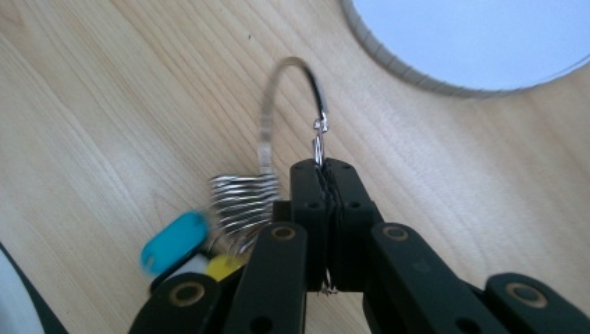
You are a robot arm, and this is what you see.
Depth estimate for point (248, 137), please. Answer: 18.5 cm from the camera.
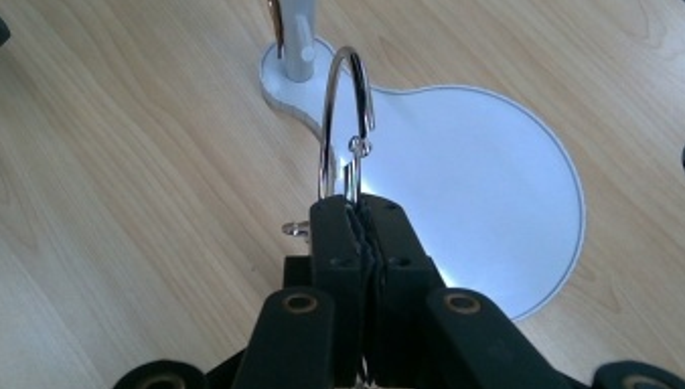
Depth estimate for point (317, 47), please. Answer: 32.1 cm from the camera.
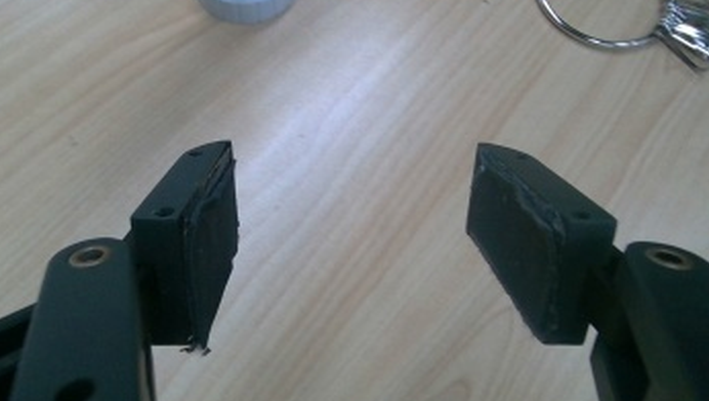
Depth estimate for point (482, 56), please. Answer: 25.5 cm from the camera.
